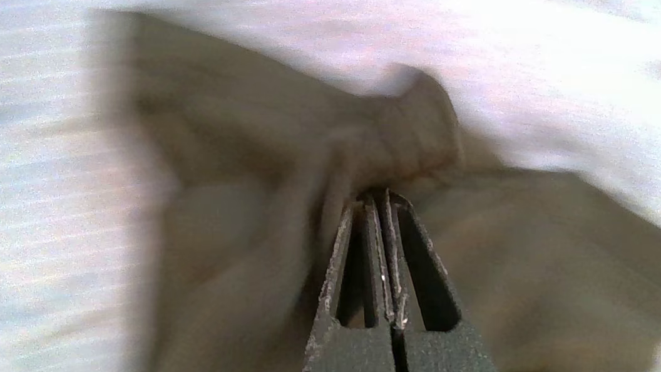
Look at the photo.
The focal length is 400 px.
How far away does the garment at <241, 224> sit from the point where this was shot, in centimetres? approximately 16.3 cm
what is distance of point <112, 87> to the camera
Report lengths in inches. approximately 6.3 in
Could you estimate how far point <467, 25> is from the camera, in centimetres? approximately 18.5 cm
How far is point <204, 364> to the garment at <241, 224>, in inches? approximately 2.2 in
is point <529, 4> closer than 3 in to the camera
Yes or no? no
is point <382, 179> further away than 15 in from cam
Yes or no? no
